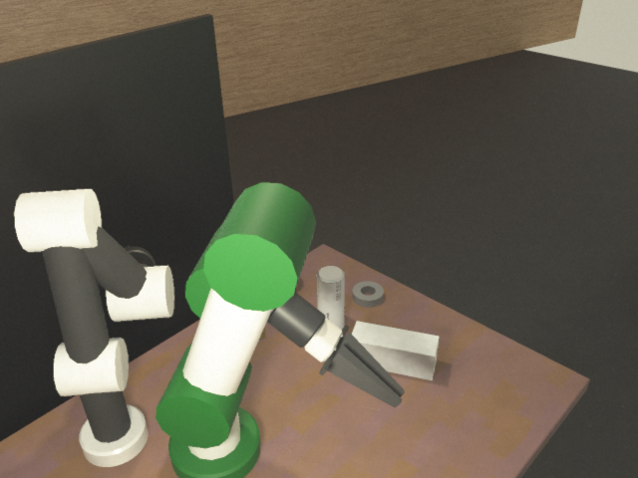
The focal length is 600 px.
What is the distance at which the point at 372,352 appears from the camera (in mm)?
1096

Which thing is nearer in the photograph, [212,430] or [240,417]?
[212,430]

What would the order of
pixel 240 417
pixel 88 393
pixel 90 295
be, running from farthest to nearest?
pixel 240 417 > pixel 88 393 > pixel 90 295

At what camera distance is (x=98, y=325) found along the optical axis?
2.805ft

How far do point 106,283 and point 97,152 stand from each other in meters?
0.561

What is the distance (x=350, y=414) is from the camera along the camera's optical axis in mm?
1031

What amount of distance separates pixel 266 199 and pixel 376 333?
483 millimetres

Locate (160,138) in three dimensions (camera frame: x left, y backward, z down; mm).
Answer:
(376, -1436, -238)

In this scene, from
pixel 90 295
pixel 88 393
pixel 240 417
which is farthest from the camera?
pixel 240 417

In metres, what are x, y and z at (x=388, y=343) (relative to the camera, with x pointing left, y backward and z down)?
(-0.125, -1.087, 0.188)

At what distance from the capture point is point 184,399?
82.3 cm

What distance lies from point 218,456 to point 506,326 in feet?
5.291

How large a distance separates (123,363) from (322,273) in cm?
40.2

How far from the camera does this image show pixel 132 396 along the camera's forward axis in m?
1.074

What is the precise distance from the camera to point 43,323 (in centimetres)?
138.6

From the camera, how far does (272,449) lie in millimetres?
975

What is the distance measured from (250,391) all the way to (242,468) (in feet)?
0.585

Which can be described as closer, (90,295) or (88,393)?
(90,295)

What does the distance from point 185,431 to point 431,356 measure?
1.444 feet

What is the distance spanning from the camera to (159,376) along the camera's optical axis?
3.649 ft

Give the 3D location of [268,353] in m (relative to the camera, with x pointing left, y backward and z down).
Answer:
(0.097, -1.159, 0.219)

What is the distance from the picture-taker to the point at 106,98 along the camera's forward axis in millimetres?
1294

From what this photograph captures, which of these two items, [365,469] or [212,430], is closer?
[212,430]
